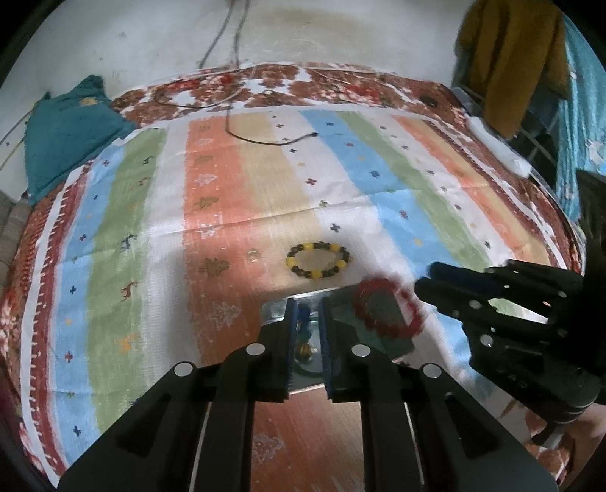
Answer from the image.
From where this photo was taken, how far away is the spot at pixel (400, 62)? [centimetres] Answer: Approximately 80.0 centimetres.
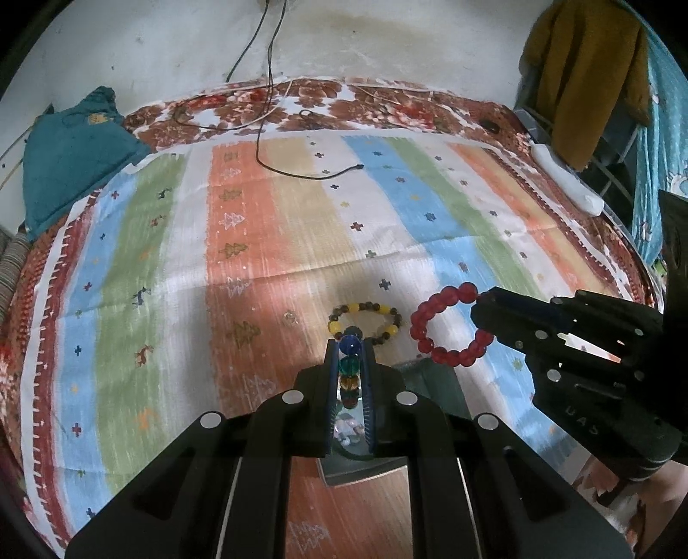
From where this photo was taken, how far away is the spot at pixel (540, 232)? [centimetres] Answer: Approximately 51.5 centimetres.
